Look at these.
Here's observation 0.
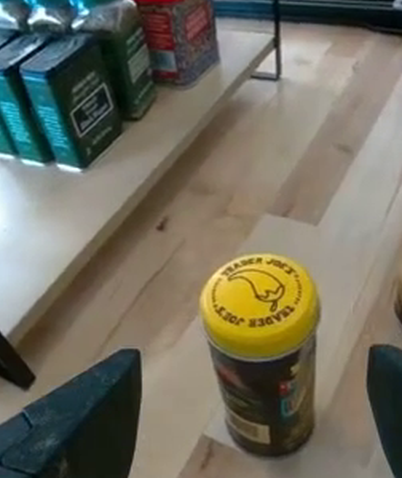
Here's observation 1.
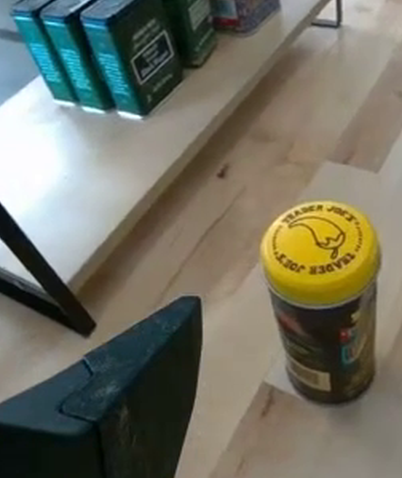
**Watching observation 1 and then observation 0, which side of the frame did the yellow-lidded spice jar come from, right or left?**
Right.

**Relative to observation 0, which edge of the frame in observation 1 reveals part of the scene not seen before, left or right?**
Left.

